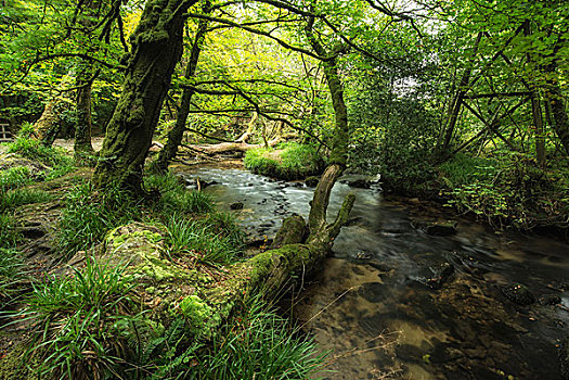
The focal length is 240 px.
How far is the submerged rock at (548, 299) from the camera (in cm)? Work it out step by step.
Edge pixels: (537, 300), (561, 300)
Physical size ≈ 40.1 cm
Size in pixels = 561 - 537 = 24 px
Distance from the camera = focal length · physical size / size in pixels = 240 · 40.1 / 24 = 401.0 cm
